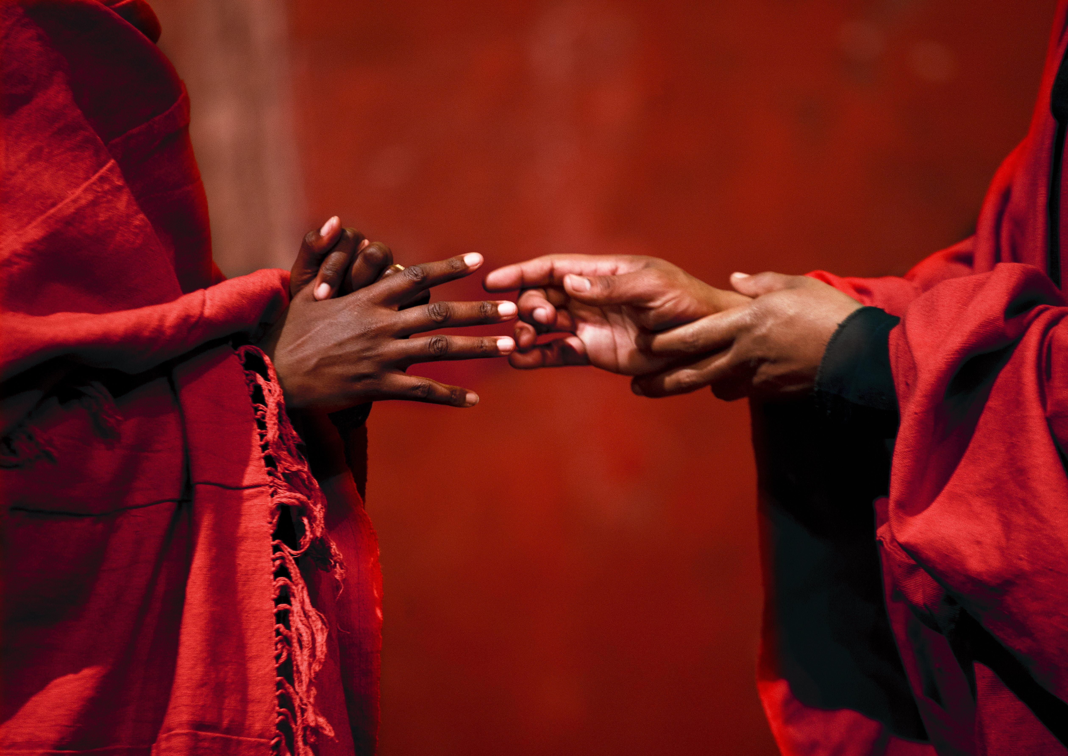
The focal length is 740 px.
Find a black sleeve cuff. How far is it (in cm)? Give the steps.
Position in the image: (860, 373)
Edges: (860, 425), (861, 307)
Span in the image = sqrt((861 - 860)^2 + (425 - 307)^2) = 118 px
Physical span ≈ 8.5 cm
Depth = focal length * physical span / span in the image = 740 * 8.5 / 118 = 53.3 cm
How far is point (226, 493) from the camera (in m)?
0.458
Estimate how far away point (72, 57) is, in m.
0.438
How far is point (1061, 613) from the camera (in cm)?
41.9
